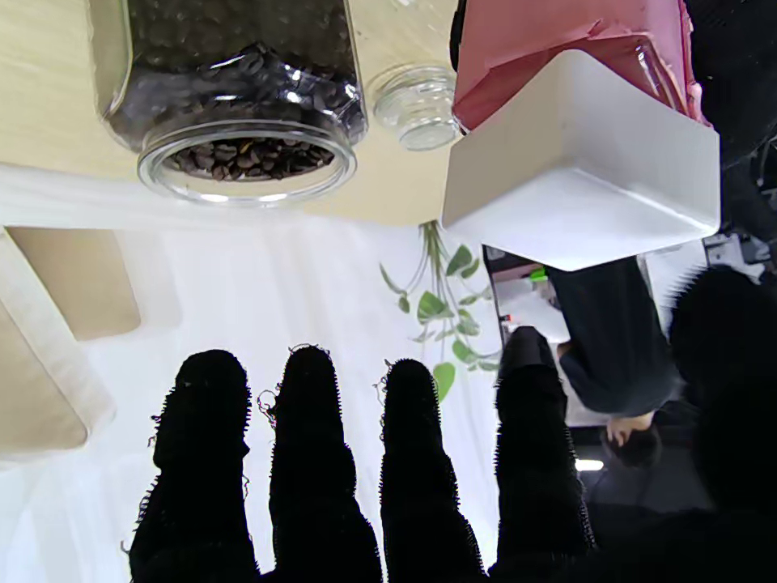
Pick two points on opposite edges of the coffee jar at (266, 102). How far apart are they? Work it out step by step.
Actual span ≈ 10.8 cm
Endpoints: (97, 102), (363, 102)
Span in pixels = 363 − 97 = 266 px
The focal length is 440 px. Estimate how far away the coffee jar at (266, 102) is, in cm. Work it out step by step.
Depth = focal length × actual span ÷ span in pixels = 440 × 10.8 ÷ 266 = 17.9 cm
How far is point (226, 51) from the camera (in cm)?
16.0
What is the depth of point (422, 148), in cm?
43.9
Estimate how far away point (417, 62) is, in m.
0.378
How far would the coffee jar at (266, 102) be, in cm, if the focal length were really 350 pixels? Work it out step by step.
Depth = focal length × actual span ÷ span in pixels = 350 × 10.8 ÷ 266 = 14.2 cm
